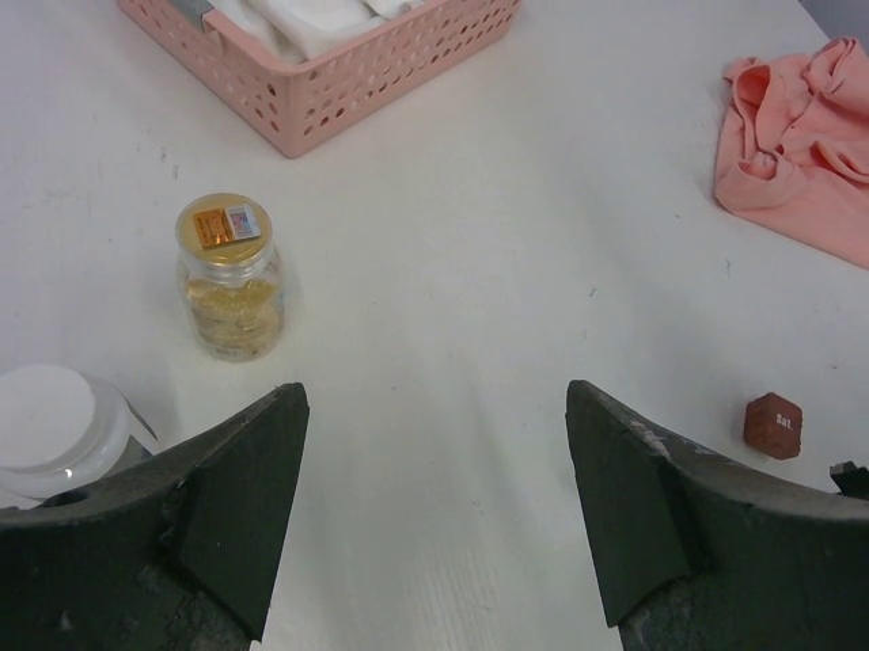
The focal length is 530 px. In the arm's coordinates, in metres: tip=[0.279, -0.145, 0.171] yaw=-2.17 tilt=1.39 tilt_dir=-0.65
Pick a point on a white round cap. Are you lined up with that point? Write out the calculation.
White round cap: at (46, 400)
Spot straight below the gripper: (367, 499)
Offset right in the picture: about -0.126 m
Offset up in the picture: about 0.013 m
Picture right, in the arm's axes = (cos(yaw), sin(yaw)) = (cos(-2.17), sin(-2.17)) = (-0.564, -0.826)
Picture up, in the arm's axes = (-sin(yaw), cos(yaw)) = (0.826, -0.564)
Move = offset right * picture right + offset up * picture up = -0.126 * (-0.564, -0.826) + 0.013 * (0.826, -0.564) = (0.082, 0.097) m
New position = tip + move = (0.279, -0.145) + (0.082, 0.097) = (0.361, -0.048) m
Distance to move = sqrt(0.082^2 + 0.097^2) = 0.127 m
Lined up (within 0.02 m)? 0.127 >= 0.02, so no
